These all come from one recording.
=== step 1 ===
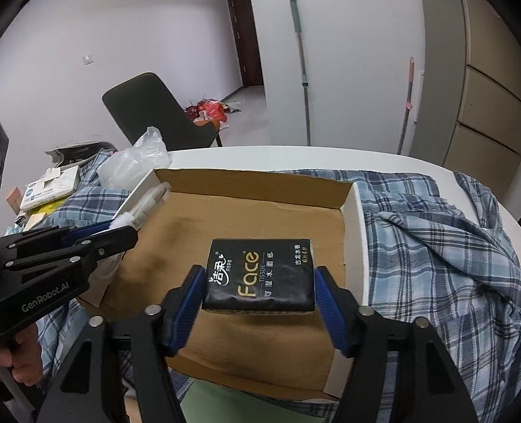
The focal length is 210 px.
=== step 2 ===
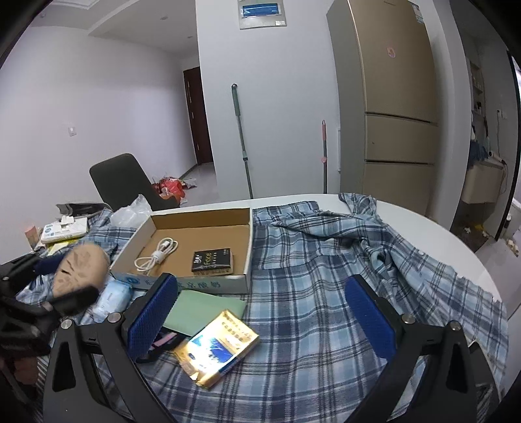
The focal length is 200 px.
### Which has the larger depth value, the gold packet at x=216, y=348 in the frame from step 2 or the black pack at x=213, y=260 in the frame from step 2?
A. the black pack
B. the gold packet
A. the black pack

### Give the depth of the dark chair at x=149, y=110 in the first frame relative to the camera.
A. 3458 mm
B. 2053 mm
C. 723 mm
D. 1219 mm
C. 723 mm

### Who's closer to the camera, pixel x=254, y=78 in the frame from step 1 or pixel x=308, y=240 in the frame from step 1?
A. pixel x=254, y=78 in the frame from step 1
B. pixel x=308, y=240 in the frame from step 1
B. pixel x=308, y=240 in the frame from step 1

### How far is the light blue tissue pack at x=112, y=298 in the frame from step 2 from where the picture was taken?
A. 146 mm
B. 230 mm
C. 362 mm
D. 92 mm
B. 230 mm

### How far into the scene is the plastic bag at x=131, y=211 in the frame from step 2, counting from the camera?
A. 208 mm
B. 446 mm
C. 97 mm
B. 446 mm

